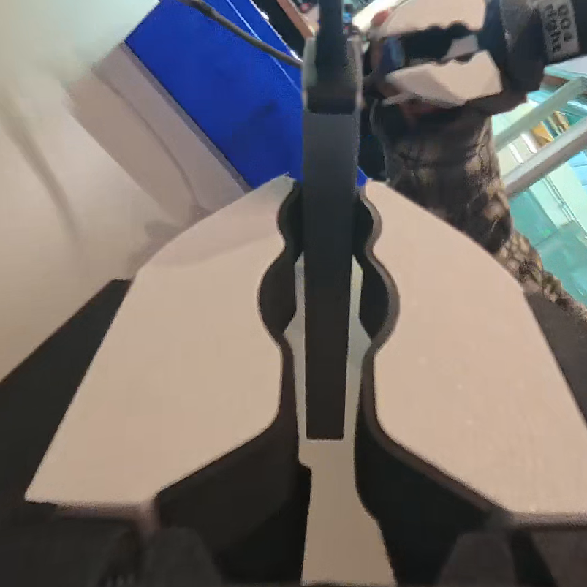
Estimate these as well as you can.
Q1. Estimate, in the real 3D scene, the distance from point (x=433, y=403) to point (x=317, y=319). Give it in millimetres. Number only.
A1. 57

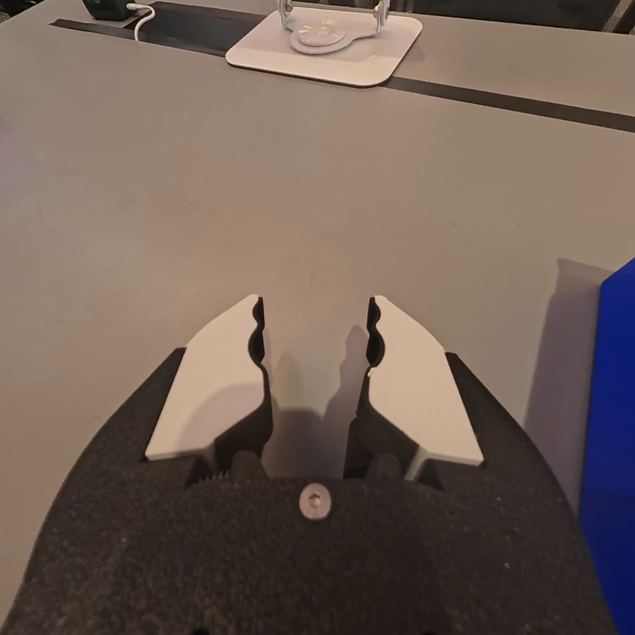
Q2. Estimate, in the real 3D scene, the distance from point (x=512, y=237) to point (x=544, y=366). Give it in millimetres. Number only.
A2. 100

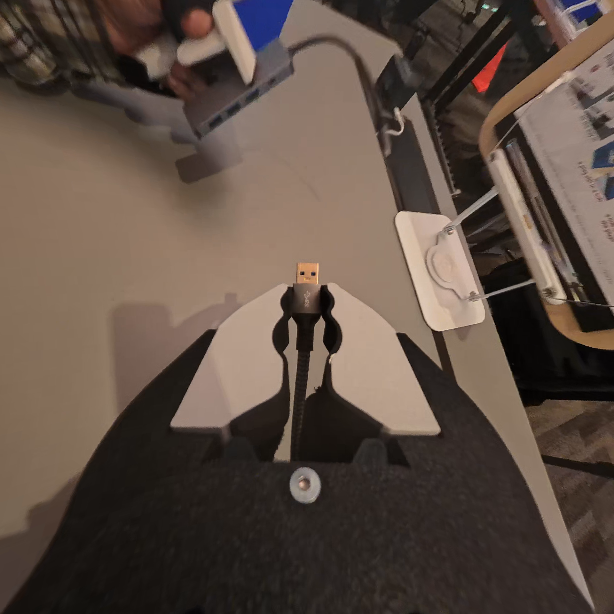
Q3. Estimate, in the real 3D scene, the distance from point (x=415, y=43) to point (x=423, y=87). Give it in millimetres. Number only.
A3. 413

